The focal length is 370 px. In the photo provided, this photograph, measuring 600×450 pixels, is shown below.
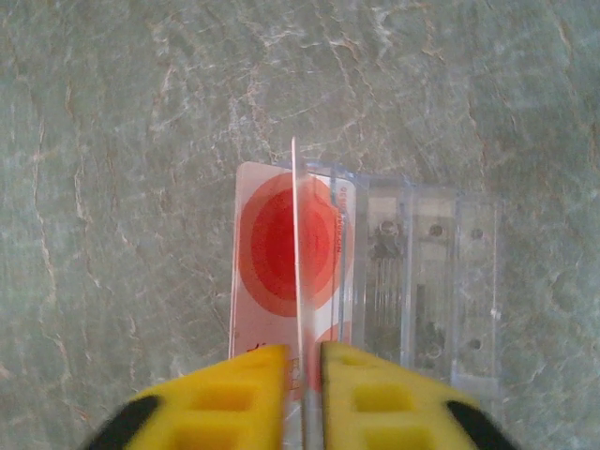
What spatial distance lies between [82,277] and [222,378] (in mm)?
242

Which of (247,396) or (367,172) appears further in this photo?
(367,172)

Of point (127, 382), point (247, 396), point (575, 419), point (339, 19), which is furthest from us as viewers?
point (127, 382)

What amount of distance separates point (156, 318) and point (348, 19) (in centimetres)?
23.4

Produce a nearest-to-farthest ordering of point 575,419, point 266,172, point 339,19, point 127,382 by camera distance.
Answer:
point 266,172 < point 575,419 < point 339,19 < point 127,382

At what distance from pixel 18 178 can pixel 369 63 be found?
279 mm

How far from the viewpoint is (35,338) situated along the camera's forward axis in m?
0.275

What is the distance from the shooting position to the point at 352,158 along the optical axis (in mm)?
226

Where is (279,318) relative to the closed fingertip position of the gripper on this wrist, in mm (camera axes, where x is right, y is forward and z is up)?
(-7, 35, 3)

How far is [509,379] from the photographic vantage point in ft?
0.652

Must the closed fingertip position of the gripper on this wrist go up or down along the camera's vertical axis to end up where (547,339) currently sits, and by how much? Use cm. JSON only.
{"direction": "down", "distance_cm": 2.6}

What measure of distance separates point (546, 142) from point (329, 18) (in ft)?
0.489

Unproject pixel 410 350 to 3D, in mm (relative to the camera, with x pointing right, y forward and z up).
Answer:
(65, 208, -70)

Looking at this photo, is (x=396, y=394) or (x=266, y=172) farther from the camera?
(x=266, y=172)

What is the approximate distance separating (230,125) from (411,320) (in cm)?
16.8

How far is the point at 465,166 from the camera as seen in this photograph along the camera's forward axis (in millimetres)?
211

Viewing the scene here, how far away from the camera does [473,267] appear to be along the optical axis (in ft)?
0.675

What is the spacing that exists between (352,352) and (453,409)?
26 millimetres

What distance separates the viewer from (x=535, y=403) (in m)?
0.195

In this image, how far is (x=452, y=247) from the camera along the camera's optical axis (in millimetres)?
209

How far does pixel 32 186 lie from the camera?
0.285 m

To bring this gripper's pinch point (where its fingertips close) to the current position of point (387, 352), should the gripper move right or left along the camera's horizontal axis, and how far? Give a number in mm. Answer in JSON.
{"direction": "right", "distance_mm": 52}

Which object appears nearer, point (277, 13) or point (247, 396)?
point (247, 396)

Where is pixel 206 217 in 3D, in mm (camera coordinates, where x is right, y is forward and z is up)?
(-59, 247, 6)

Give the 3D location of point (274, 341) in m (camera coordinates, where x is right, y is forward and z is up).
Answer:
(-0.007, 0.127, -0.040)

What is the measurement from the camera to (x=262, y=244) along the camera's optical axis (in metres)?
0.126

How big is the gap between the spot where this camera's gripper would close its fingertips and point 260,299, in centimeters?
3.5
